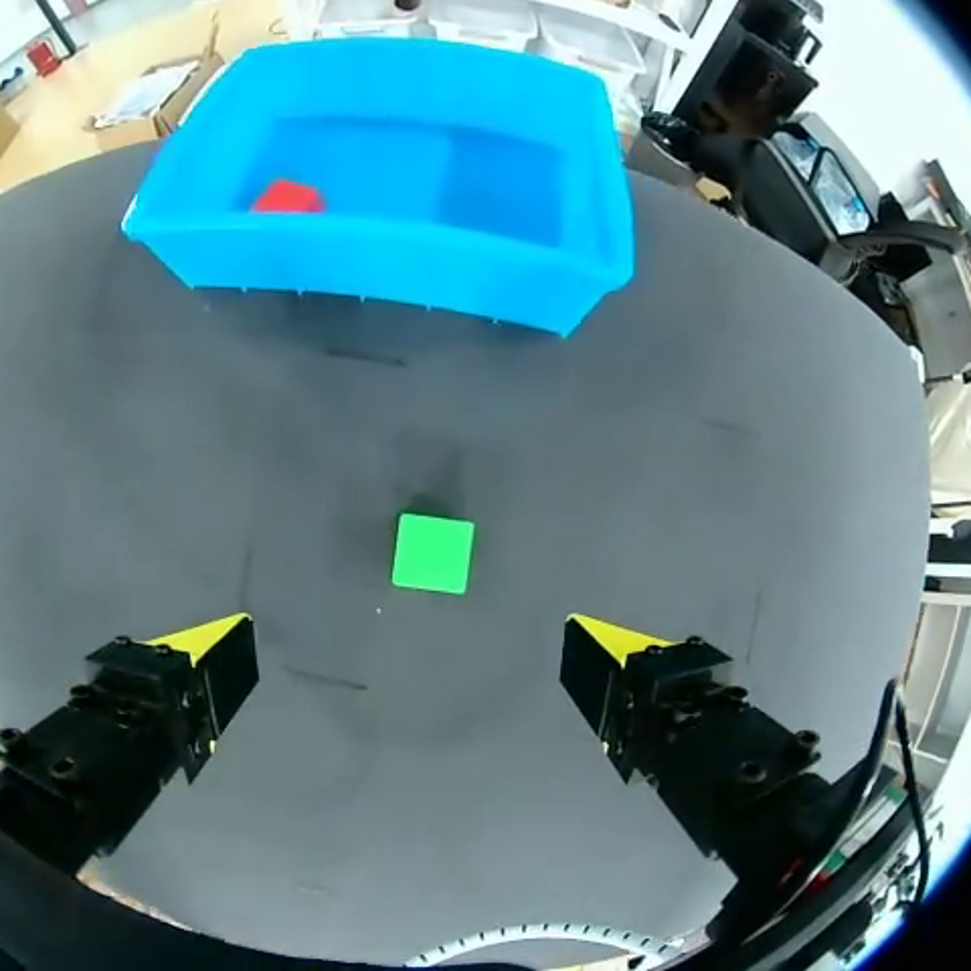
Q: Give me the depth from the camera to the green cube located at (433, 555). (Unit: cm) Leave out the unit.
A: 16.4
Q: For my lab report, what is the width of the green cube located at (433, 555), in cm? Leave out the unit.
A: 2.9
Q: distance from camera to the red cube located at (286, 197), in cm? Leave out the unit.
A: 17.7
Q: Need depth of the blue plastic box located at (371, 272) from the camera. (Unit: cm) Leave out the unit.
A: 17.7
